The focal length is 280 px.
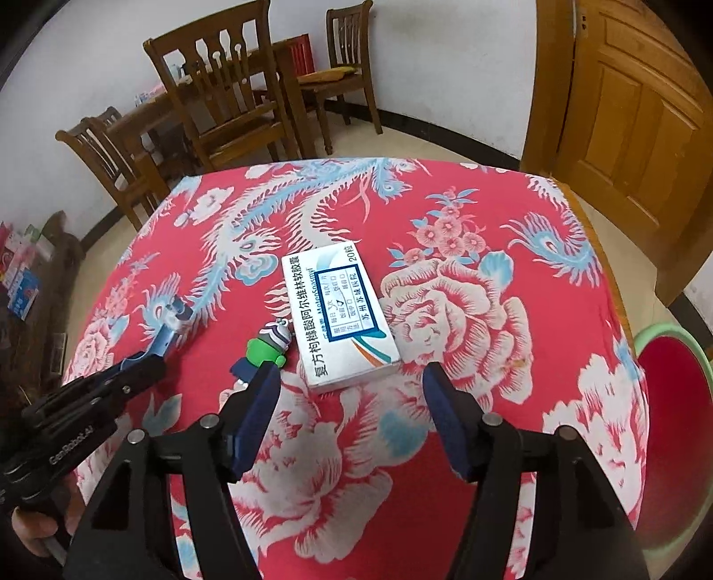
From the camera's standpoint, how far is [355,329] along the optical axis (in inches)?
5.66

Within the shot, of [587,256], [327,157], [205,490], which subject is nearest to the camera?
[205,490]

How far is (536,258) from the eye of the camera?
0.183 m

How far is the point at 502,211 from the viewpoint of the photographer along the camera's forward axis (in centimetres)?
21.8

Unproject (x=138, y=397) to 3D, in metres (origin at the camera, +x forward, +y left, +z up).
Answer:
(0.160, 0.176, -0.083)

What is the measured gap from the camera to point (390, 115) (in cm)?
148.0

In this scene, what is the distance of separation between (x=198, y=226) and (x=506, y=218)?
321 mm

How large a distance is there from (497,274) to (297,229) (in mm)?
171

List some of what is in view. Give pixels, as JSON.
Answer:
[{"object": "wooden door", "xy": [633, 112]}]

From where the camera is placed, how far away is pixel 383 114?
1522 millimetres

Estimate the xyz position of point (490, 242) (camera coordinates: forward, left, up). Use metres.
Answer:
(0.199, -0.110, 0.043)

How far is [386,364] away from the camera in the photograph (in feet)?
0.441

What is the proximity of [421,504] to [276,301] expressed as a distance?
162mm

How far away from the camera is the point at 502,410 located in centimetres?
12.9

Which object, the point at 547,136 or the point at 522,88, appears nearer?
the point at 522,88

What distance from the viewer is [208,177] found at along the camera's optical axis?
34.6cm

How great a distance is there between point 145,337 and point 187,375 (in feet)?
0.248
